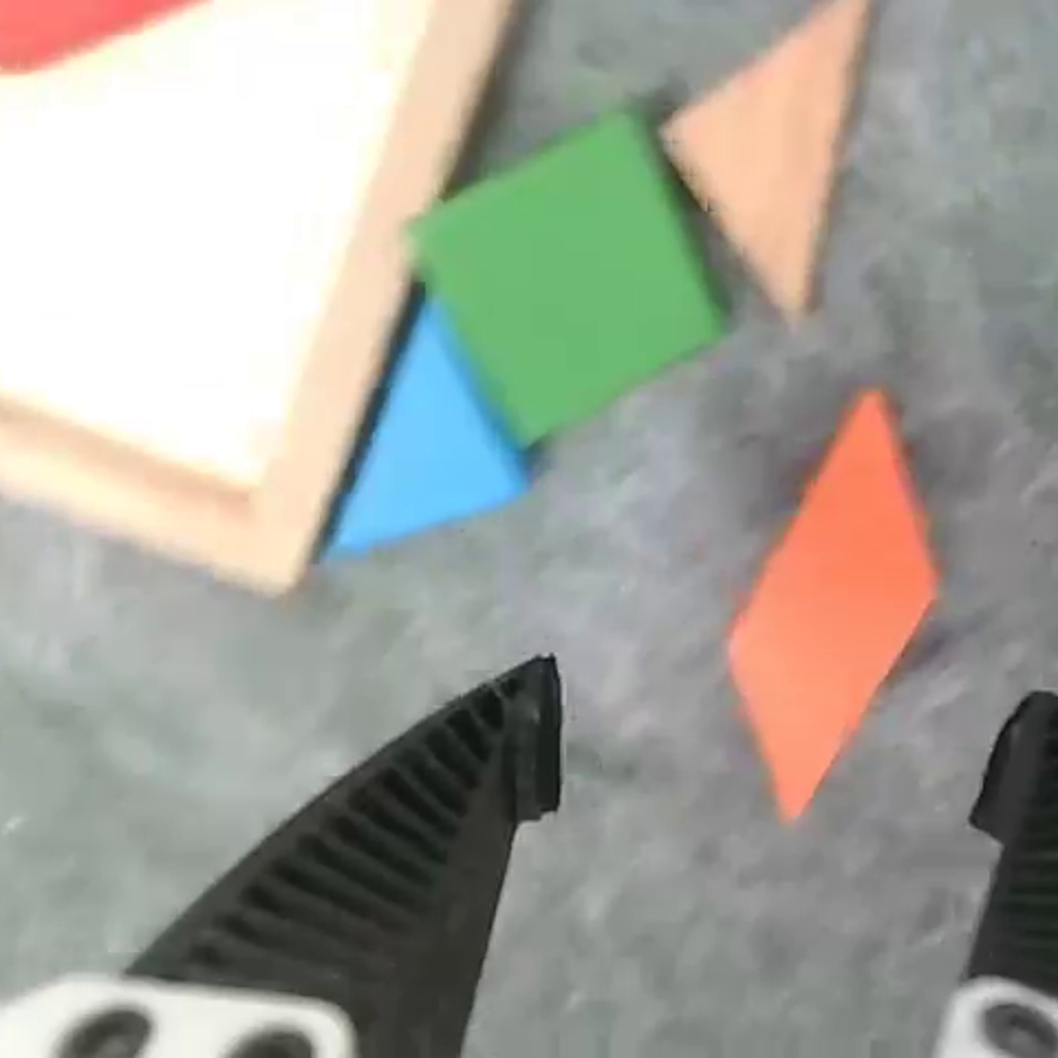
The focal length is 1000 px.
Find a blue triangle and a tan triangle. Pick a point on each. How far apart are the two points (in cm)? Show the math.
Blue triangle: at (419, 452), depth ~ 15.2 cm
Tan triangle: at (779, 144), depth ~ 14.1 cm
Gap across the image ~ 6.7 cm
Depth gap = 15.2 - 14.1 = 1.1 cm
Distance = sqrt(gap across the image**2 + depth gap**2) = sqrt(6.7**2 + 1.1**2) = 6.8 cm
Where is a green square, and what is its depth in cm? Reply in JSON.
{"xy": [567, 270], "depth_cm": 14.4}
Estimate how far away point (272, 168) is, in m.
0.146
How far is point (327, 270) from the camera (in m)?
0.149
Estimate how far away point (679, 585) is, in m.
0.170
